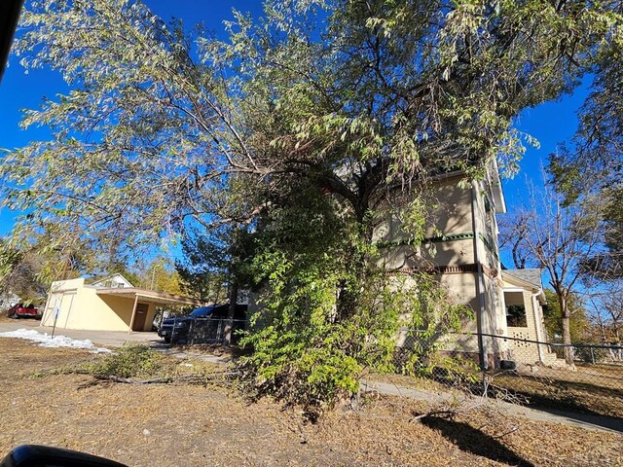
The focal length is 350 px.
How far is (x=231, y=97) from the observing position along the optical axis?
737 cm

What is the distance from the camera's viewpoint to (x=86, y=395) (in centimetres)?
599

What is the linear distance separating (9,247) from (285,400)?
468 cm

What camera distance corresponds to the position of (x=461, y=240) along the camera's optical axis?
11.0m

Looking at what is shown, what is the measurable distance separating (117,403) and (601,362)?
2404cm

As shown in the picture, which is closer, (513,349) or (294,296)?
(294,296)

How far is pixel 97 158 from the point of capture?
18.0ft

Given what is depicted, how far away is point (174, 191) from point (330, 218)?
9.88 feet

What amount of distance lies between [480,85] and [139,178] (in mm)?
6180

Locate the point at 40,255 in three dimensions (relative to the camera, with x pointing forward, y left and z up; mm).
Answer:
(4867, 3822, -309)

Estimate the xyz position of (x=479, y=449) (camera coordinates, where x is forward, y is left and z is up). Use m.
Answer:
(4.42, -2.15, -2.77)

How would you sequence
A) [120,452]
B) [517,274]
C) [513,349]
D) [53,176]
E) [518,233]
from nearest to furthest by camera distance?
[120,452] < [53,176] < [513,349] < [517,274] < [518,233]

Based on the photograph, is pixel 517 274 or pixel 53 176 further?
pixel 517 274

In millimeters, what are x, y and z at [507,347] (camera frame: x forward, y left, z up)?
(12203, -6933, -4043)

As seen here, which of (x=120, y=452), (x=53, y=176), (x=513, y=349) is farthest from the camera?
(x=513, y=349)

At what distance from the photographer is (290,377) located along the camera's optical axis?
234 inches

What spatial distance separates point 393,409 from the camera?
6.02 m

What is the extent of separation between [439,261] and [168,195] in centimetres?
869

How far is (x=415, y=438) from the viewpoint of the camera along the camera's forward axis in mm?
4754

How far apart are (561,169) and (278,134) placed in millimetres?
7085

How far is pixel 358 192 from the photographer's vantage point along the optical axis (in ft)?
23.9

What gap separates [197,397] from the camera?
245 inches

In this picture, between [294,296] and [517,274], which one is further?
[517,274]
